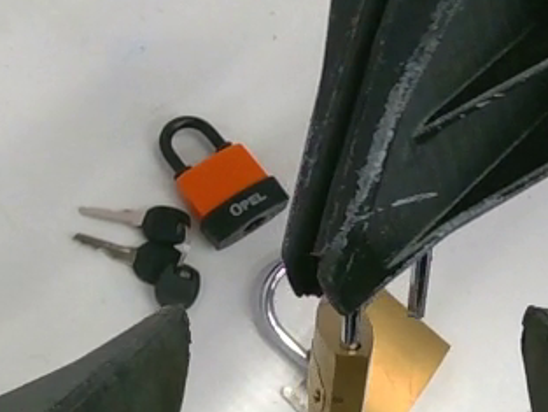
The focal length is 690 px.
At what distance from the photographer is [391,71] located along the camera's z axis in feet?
0.41

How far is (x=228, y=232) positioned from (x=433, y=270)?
0.12m

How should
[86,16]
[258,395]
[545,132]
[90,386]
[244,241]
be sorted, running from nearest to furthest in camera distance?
[90,386] < [545,132] < [258,395] < [244,241] < [86,16]

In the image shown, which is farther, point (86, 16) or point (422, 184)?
point (86, 16)

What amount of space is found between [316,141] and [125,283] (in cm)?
23.4

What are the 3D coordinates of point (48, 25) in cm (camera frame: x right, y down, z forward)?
(-11.9, -9.6, 38.9)

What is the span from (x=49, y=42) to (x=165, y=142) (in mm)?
83

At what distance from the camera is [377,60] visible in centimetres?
12.7

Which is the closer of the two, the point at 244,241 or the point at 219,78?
the point at 244,241

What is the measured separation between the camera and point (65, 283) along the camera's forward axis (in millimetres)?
344

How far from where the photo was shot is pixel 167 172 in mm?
375

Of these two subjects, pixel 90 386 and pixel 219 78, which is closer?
pixel 90 386

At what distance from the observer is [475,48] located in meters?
0.13

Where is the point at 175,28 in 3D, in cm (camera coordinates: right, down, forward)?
(-5.4, -10.0, 40.6)

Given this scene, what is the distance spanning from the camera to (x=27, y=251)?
34.6cm

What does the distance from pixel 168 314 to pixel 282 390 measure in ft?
0.72

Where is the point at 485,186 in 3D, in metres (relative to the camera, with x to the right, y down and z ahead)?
(0.045, -0.004, 0.143)

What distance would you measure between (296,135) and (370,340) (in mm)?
259

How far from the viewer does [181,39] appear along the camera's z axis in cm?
40.5

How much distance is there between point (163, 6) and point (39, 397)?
34.2 cm

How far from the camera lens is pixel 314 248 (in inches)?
5.36

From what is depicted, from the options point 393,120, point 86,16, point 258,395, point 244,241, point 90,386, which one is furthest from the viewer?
point 86,16

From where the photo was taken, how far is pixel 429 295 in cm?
38.3
